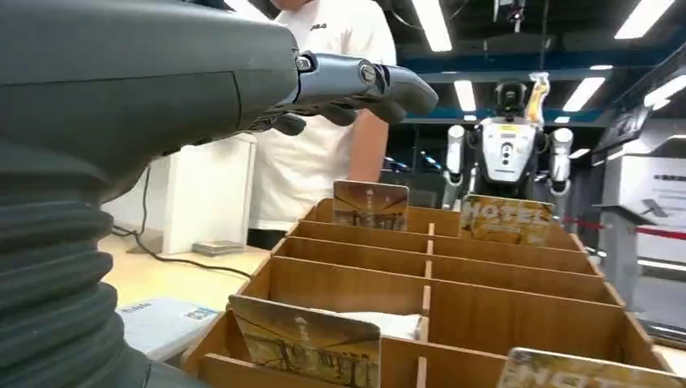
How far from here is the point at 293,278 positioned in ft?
0.701

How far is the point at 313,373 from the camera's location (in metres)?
0.139

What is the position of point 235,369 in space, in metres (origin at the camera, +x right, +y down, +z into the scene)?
(-0.044, 0.073, 0.146)

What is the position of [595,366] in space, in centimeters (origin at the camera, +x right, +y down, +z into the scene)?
(7.8, 5.3, 10.7)

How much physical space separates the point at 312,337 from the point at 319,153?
0.684 m

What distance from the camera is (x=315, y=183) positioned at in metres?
0.799

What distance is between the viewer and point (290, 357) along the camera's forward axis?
0.136 metres

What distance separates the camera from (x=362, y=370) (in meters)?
0.129

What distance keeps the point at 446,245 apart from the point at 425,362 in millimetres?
102

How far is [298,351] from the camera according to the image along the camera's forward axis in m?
0.132

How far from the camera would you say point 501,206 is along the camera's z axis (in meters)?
0.227

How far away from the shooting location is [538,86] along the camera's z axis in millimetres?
1750

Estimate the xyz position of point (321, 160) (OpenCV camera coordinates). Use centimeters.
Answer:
(-4.6, -8.1, 79.5)

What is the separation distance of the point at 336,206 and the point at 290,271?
0.061m

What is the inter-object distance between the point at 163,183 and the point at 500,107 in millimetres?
1647

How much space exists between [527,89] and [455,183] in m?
0.597

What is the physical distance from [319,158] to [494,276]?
0.614 meters

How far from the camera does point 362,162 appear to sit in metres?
0.796
